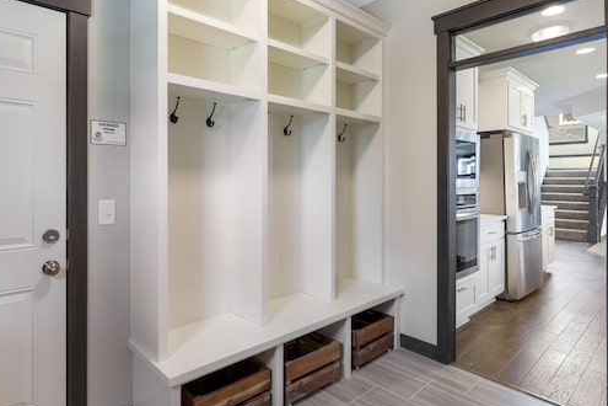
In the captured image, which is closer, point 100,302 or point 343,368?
point 100,302

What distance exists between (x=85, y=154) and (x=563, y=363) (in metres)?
3.35

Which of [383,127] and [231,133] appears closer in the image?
[231,133]

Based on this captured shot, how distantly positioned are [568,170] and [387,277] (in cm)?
917

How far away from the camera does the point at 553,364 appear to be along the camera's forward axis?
2736 millimetres

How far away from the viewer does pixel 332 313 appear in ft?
7.82

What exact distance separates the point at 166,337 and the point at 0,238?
0.86 m

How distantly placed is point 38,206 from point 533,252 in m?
4.70

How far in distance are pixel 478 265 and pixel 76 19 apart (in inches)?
142

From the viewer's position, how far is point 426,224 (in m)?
2.75

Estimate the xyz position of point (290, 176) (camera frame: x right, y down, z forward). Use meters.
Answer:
(-0.10, -0.20, 2.70)

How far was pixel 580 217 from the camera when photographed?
805 centimetres

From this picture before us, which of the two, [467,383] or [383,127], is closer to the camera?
[467,383]

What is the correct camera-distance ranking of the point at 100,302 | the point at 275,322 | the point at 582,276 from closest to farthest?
1. the point at 100,302
2. the point at 275,322
3. the point at 582,276

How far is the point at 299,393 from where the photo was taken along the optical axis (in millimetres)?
2207

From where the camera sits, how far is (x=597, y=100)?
19.5 ft

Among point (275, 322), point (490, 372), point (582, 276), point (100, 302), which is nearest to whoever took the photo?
point (100, 302)

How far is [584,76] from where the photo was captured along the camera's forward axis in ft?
15.4

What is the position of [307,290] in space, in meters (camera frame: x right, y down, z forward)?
(0.02, 0.64, 2.74)

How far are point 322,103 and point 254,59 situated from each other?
1.97ft

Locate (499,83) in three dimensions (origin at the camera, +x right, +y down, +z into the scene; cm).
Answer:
(208, -129, 398)

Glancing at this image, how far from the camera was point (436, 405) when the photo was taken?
87.9 inches

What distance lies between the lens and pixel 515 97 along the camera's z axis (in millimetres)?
4114
